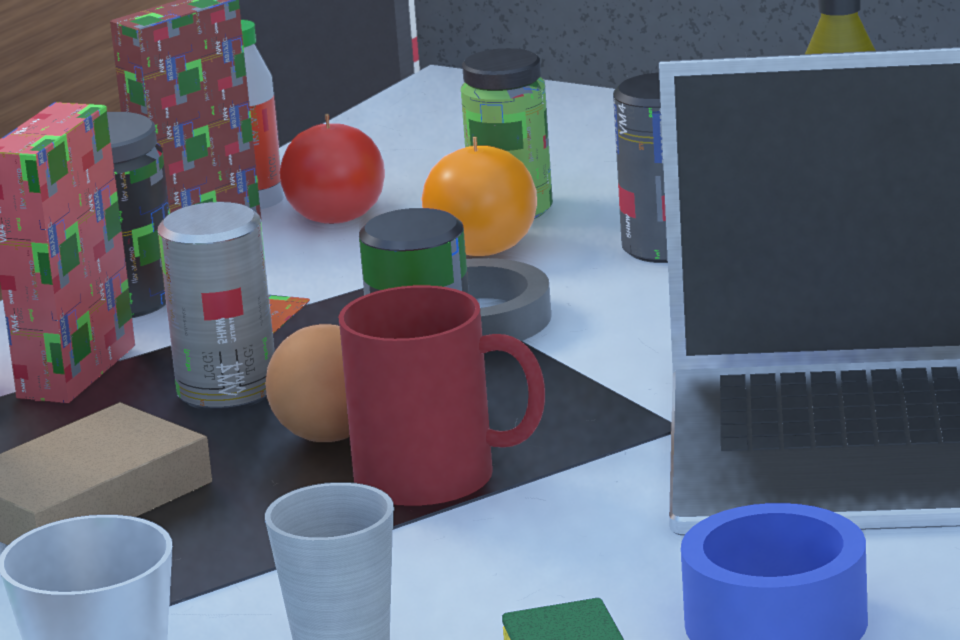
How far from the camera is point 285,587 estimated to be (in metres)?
1.67

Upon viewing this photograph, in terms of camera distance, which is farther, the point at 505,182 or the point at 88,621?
the point at 505,182

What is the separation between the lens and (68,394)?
2.06 m

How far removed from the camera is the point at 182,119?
2288mm

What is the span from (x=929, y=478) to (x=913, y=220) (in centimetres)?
21.0

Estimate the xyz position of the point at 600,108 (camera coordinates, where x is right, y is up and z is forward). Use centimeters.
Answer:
(9.7, 17.0, 254.3)

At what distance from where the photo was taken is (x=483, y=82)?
7.470ft

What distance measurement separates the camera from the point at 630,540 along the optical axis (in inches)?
72.16

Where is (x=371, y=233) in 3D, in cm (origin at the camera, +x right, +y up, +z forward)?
(-6.8, 5.4, 197.3)

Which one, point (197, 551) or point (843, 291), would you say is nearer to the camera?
point (197, 551)

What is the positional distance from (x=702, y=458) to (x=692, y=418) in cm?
5.8

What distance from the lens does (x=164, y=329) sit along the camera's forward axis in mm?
2178

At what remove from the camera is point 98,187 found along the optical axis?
2.08 metres

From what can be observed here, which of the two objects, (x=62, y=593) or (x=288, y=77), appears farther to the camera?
(x=288, y=77)

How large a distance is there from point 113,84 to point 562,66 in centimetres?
38.2

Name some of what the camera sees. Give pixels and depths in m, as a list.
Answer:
- jar (509, 111): 2.279 m

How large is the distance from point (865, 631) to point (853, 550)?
1.90 inches

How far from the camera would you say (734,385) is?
1.99 meters
